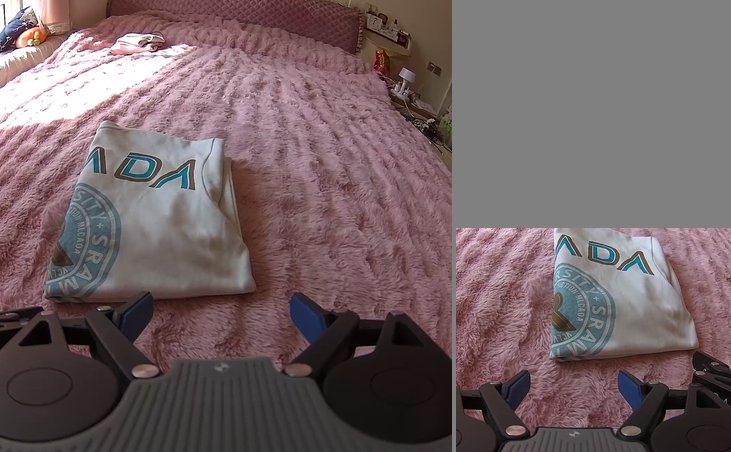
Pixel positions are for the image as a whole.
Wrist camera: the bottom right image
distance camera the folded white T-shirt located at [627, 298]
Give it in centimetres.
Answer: 31.4 centimetres
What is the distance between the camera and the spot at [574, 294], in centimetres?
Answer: 30.1 centimetres
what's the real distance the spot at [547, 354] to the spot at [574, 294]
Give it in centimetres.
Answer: 10.2 centimetres
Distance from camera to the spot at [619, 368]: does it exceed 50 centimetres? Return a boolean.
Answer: False
